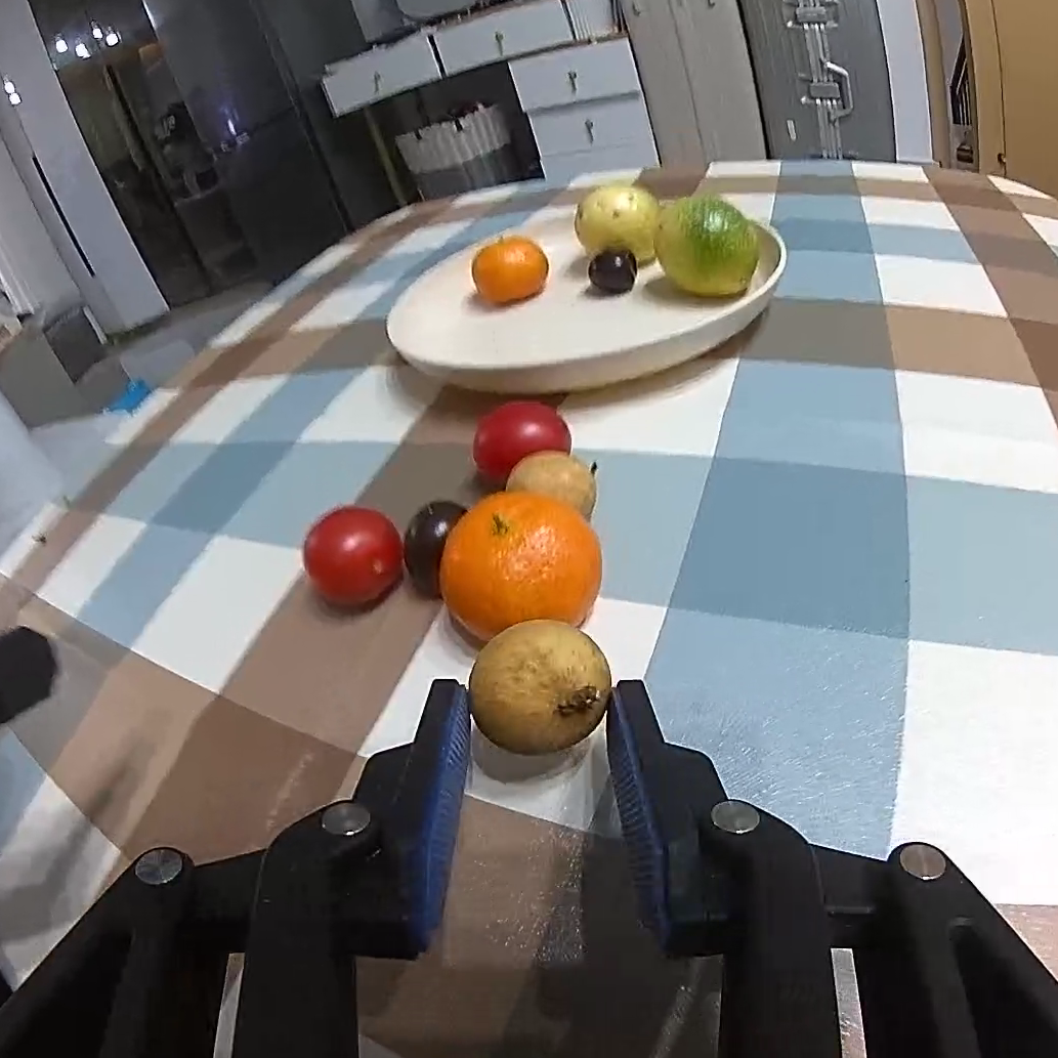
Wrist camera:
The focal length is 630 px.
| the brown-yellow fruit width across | 28 millimetres. |
